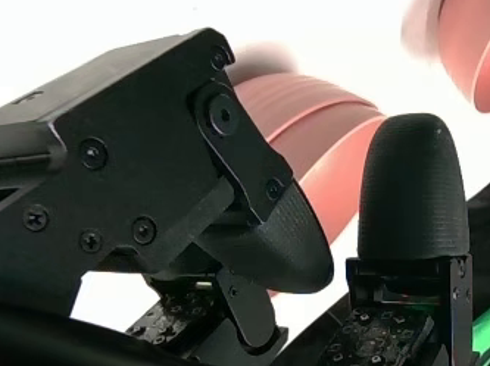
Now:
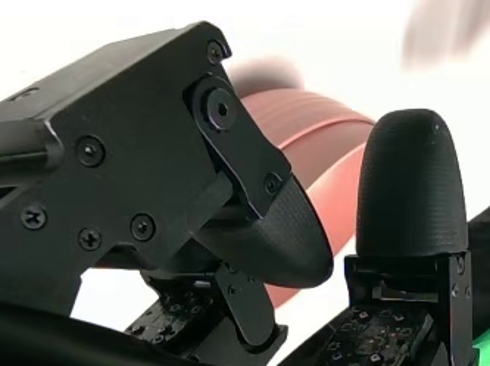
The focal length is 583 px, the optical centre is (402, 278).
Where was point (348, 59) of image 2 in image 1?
[340, 44]
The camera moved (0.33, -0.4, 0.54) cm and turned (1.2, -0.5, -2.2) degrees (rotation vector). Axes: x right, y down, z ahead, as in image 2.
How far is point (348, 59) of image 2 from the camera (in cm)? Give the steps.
Same point in image 1: (340, 44)
Lens distortion: small
Without the rotation = (340, 44) rotated by (-1.2, 0.5, 2.2) degrees = (354, 56)
Parallax in x = 354 - 348 = 6 px, too small to triangulate
Depth: about 33.2 cm
